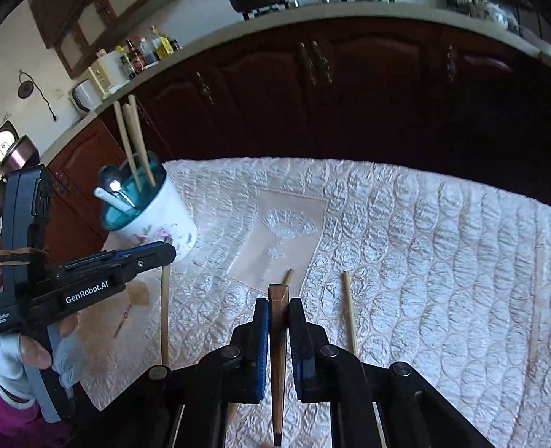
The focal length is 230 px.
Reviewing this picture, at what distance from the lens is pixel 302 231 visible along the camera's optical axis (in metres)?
0.291

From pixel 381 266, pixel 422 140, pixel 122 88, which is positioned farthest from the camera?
pixel 122 88

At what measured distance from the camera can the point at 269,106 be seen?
77.4 cm

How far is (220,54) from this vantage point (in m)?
0.639

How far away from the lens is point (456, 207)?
206 mm

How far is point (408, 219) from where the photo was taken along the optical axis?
0.764 feet

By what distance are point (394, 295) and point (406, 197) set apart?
0.359 feet

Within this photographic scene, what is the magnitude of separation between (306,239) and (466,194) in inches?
8.17

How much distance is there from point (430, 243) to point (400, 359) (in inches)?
5.03

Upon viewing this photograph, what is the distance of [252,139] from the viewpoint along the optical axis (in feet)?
3.021

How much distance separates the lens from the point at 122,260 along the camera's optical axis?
15.8cm

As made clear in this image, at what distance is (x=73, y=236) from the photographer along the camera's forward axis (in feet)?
3.009

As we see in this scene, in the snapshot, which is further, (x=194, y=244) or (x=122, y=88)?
(x=122, y=88)

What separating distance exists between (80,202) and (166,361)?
1219 mm

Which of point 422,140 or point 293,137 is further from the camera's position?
point 293,137

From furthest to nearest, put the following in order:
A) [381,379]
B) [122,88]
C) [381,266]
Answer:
1. [122,88]
2. [381,266]
3. [381,379]

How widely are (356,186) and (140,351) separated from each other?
13.75 inches

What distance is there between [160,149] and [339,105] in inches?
35.69

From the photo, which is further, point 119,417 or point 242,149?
point 242,149

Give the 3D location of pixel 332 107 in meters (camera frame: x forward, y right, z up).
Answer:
(0.704, 0.188, 0.396)

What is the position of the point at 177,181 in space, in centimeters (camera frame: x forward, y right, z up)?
(40.2, -17.9, 8.1)

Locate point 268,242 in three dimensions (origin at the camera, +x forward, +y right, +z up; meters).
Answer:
(0.300, -0.009, -0.024)

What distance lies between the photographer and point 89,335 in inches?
11.02
